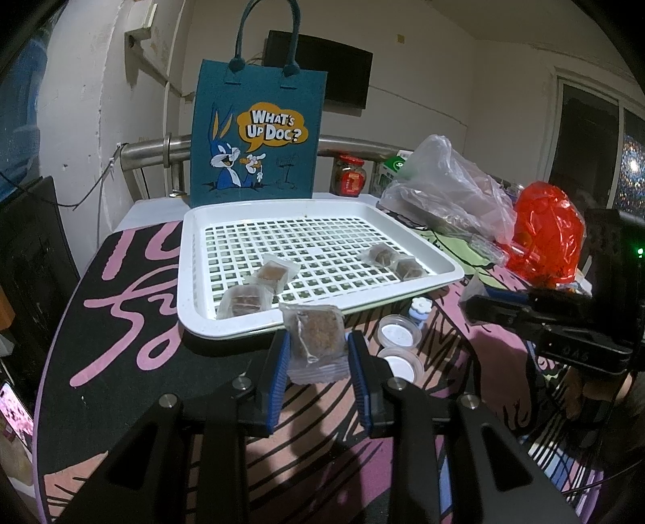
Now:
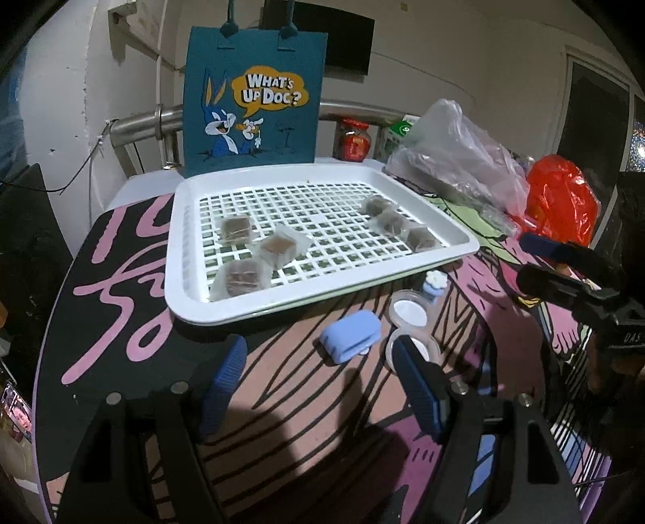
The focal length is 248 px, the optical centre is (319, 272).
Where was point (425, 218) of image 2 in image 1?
[414, 250]
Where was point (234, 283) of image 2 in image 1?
[239, 305]
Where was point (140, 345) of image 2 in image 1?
[150, 356]
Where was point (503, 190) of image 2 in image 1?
[491, 219]
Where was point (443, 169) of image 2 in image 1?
[434, 202]
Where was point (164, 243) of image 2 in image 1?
[173, 266]
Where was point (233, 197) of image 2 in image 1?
[236, 228]
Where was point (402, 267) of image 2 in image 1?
[389, 293]
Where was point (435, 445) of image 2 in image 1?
hidden
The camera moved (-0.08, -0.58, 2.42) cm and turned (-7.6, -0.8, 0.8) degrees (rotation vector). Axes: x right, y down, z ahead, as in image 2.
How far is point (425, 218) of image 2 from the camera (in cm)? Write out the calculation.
Same point in image 1: (414, 250)
Lens distortion: too large to triangulate
Estimated depth ≈ 31.0 cm
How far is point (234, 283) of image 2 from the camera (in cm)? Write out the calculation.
Same point in image 1: (239, 305)
Lens distortion: small
Corrected for the turn = (239, 305) rotated by (7.6, 0.8, -0.8) degrees = (244, 273)
Parallax in x = 244 − 234 = 10 px
Pixels from centre = 244 − 319 = -75 px
Depth = (focal length × move right − pixels from centre × move ahead) / parallax = (248 × (-0.08) − (-75) × 2.42) / 10 = (-19.84 − (-181.5)) / 10 = 161.66 / 10 = 16.2 cm
